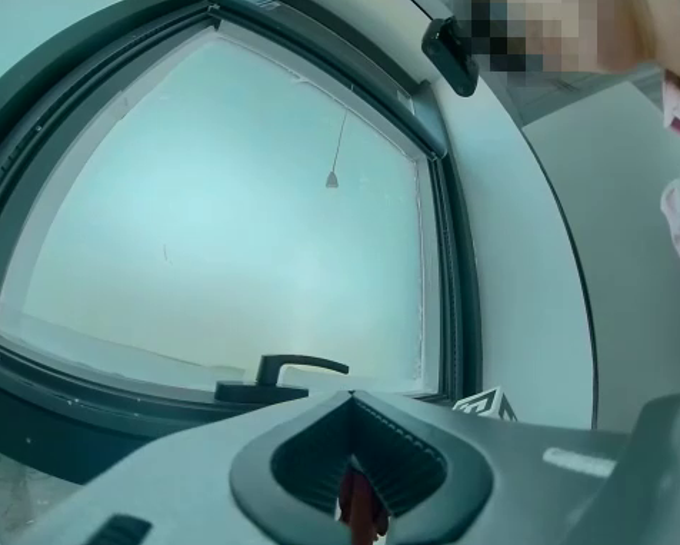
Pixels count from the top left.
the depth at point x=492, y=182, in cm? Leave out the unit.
56.1

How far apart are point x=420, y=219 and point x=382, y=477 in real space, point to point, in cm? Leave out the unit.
64.5

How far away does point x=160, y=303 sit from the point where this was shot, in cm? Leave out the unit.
22.0

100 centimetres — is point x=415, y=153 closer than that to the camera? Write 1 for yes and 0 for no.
1

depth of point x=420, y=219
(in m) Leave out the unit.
0.622

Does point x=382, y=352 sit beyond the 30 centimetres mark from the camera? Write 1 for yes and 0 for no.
1

